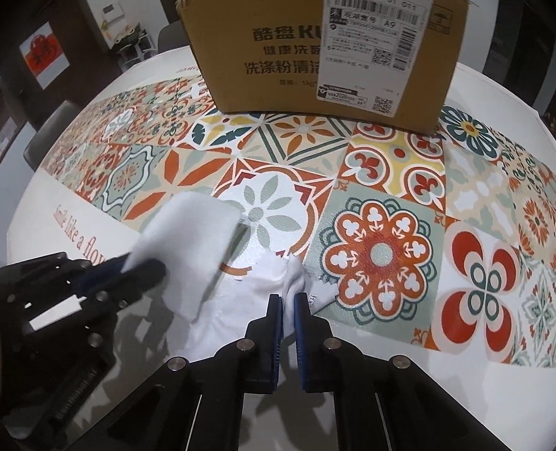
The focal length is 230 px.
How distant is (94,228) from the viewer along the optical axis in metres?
0.190

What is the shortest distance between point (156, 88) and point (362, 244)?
474 millimetres

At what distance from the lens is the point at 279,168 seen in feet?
0.577

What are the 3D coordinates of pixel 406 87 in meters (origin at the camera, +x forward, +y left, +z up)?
(0.136, -0.103, 0.116)

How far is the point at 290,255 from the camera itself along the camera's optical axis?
5.36 inches

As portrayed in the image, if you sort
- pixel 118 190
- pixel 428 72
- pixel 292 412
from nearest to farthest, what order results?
pixel 292 412, pixel 428 72, pixel 118 190

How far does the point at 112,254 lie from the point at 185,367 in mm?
167

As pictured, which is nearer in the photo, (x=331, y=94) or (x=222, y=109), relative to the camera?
(x=331, y=94)

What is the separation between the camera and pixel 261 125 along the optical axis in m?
0.207

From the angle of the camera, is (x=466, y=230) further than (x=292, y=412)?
Yes

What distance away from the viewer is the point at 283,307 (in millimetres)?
120

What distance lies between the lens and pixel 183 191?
183 mm

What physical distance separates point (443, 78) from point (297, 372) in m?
0.234

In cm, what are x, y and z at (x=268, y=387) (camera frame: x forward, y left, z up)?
(6.0, 0.4, -5.3)

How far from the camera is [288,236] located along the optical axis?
0.147 metres

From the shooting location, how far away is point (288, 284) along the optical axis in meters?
0.126

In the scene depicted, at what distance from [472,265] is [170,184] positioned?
0.845 ft

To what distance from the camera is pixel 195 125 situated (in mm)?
232

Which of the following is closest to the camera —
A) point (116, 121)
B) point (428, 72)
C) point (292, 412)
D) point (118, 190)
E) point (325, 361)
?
point (325, 361)

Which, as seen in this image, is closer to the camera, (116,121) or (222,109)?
(222,109)

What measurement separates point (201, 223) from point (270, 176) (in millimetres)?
65

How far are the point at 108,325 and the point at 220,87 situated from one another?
0.722 feet

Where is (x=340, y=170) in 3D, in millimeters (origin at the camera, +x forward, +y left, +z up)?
(166, -48, 43)
